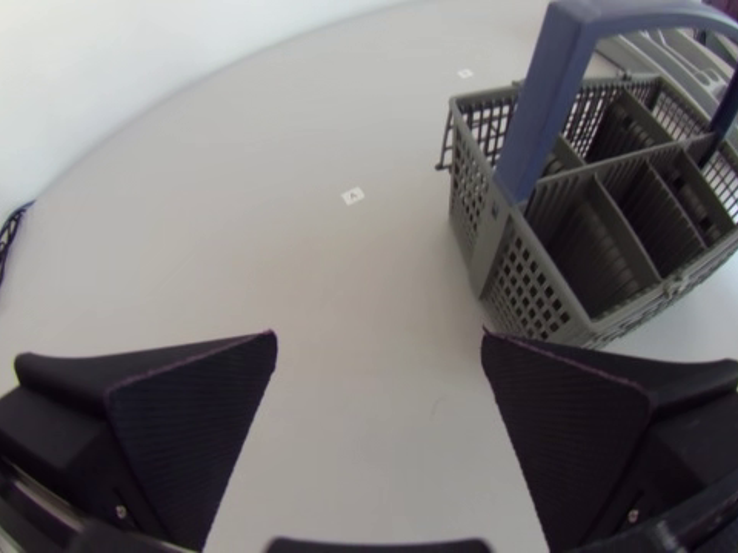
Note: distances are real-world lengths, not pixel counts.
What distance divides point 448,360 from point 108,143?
23.67 inches

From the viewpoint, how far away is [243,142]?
14.39 inches

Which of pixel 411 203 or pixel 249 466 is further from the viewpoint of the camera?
pixel 411 203

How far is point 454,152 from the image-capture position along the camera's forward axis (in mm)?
203

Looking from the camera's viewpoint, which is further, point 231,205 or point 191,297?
point 231,205

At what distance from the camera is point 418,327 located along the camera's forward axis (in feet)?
0.818

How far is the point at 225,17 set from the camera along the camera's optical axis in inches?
15.72

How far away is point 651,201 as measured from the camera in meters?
0.169

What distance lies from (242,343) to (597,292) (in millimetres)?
199

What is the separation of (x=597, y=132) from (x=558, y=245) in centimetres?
12.5

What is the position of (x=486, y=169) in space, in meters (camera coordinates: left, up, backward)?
(-0.060, 0.054, -0.165)

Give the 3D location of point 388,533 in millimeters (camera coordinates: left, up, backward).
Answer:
(-12, -175, -189)

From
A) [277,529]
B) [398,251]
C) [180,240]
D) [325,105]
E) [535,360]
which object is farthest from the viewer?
[325,105]

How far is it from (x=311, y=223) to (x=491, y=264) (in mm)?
168

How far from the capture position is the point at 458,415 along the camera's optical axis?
0.219 meters

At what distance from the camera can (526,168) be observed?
126 mm

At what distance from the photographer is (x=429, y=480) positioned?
0.203 m

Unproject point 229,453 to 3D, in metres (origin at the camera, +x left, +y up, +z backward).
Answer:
(0.035, -0.046, -0.076)

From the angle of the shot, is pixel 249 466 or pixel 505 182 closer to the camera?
pixel 505 182

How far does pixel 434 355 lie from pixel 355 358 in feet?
0.183

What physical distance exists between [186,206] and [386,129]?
230 mm

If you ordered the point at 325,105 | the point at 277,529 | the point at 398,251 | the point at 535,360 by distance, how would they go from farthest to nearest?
1. the point at 325,105
2. the point at 398,251
3. the point at 277,529
4. the point at 535,360

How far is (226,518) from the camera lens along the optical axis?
0.201m
